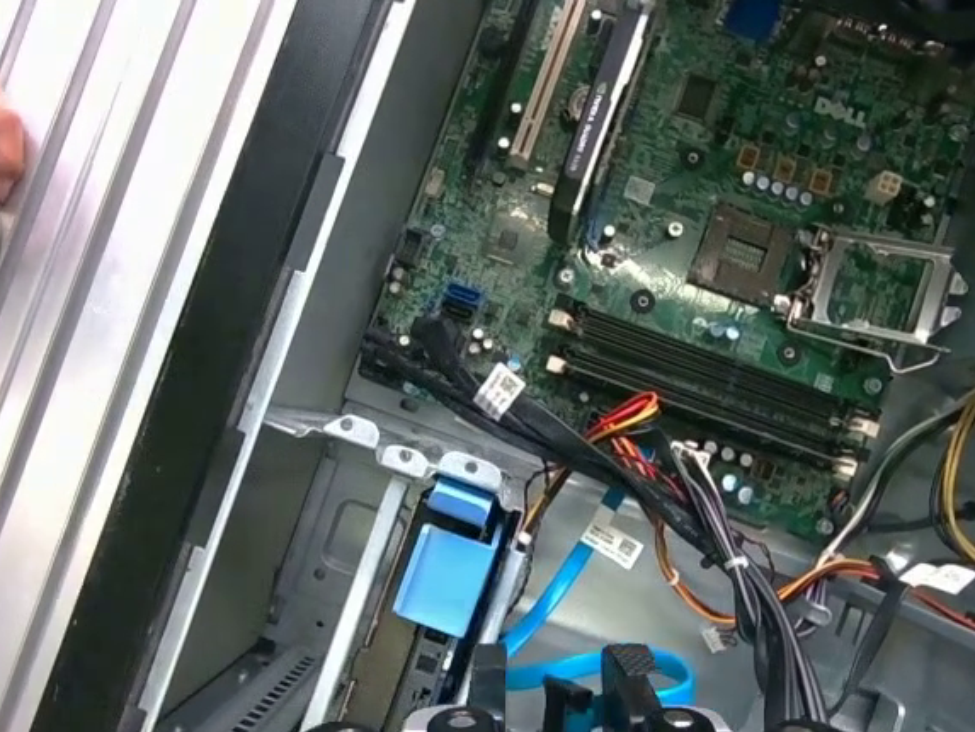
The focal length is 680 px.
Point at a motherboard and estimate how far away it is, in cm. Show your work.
Location: (652, 174)
Edge pixels: (443, 130), (941, 322)
Size in the image = sqrt((941 - 443)^2 + (322 - 130)^2) = 534 px
Real size ≈ 24.8 cm
Depth = focal length * real size / size in the image = 680 * 24.8 / 534 = 31.6 cm
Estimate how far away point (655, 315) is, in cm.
32.6
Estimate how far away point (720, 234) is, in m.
0.325
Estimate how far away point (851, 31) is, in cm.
32.6
